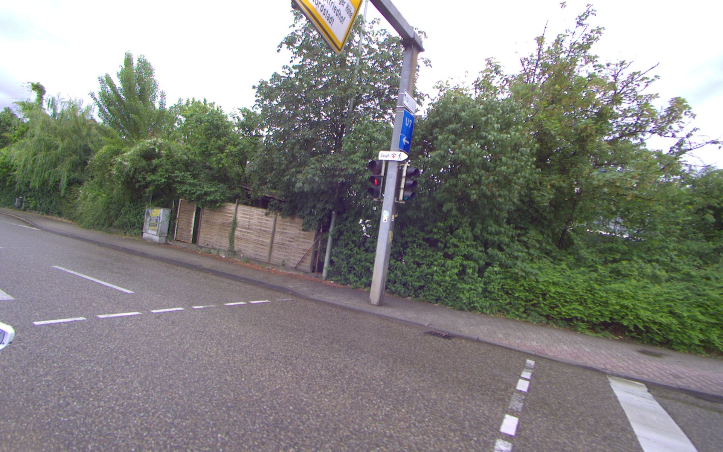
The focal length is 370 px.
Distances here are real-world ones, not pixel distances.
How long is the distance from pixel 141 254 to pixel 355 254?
7.34m

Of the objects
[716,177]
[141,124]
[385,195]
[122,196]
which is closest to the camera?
[385,195]

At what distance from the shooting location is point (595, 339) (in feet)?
26.3

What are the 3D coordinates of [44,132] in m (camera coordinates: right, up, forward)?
(-18.86, 5.95, 22.03)

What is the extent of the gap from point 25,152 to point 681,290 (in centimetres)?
3126

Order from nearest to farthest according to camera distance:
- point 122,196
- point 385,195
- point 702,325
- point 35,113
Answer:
point 702,325
point 385,195
point 122,196
point 35,113

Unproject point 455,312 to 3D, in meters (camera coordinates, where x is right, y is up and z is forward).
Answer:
(2.21, -1.76, 8.96)

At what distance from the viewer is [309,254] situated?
474 inches

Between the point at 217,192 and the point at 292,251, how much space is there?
4.06 m

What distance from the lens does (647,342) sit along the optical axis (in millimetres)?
8725

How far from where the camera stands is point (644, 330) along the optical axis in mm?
8301

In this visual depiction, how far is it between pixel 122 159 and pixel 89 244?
3.36 meters

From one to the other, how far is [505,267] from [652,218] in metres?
4.29

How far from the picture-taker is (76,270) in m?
8.07

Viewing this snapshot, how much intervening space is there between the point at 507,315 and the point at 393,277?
299 centimetres

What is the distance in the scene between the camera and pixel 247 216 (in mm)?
13449

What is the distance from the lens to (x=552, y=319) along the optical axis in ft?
30.0

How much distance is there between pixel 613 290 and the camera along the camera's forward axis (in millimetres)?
8684

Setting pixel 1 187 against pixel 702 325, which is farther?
pixel 1 187

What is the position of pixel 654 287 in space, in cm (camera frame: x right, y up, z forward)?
(700, -120, 893)

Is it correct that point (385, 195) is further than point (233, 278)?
Yes

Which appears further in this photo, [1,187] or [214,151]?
[1,187]

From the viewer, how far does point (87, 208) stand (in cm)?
1839
